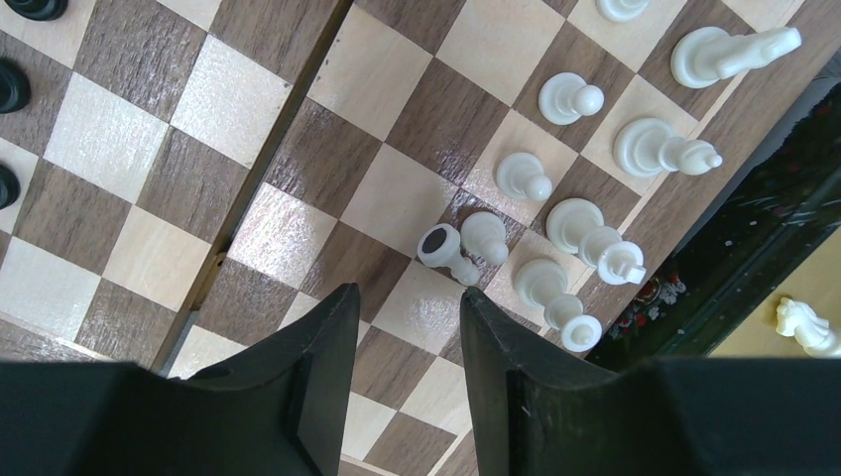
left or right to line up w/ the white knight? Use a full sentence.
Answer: From the hand's current position, the white knight is to the right.
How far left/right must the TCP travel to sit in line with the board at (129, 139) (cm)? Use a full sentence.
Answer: In the left-right direction, the board is displaced from the claw by 9 cm left.
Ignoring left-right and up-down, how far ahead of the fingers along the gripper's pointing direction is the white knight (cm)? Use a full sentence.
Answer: Looking down the gripper's axis, the fingertips are behind the white knight by 1 cm.
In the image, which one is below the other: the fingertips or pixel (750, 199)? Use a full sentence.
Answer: The fingertips appear below pixel (750, 199) in the image.
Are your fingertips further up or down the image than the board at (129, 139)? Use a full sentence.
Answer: In the image, the fingertips appear further down.
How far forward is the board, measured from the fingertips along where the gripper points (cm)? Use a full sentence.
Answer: Along where the gripper points, the separation between its tips and the board is 3 cm.
